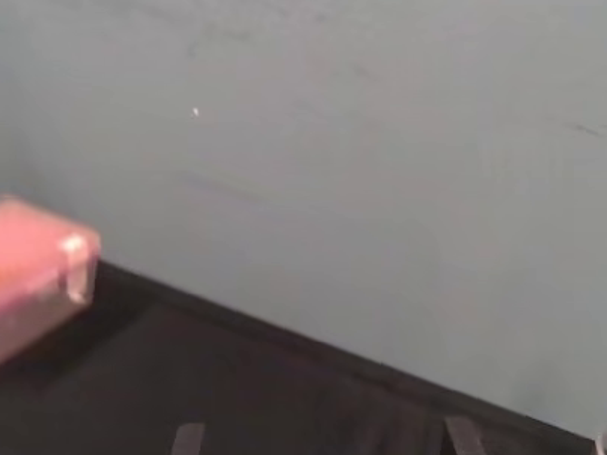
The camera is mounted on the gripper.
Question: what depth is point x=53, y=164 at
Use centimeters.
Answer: Approximately 80.6 cm.

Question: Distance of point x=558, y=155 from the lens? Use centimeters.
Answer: 60.8 cm.

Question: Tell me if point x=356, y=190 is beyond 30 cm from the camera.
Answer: Yep

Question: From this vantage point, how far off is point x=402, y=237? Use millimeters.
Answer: Its depth is about 688 mm.

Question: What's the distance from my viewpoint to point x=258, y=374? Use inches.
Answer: Roughly 15.3 in from the viewpoint.

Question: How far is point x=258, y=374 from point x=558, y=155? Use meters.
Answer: roughly 0.400 m

